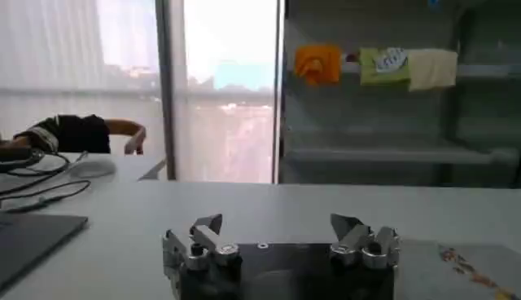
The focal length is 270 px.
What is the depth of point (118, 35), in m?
1.653
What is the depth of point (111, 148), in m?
1.769
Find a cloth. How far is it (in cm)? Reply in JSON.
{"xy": [317, 57], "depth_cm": 105.0}
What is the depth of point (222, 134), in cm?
176.2
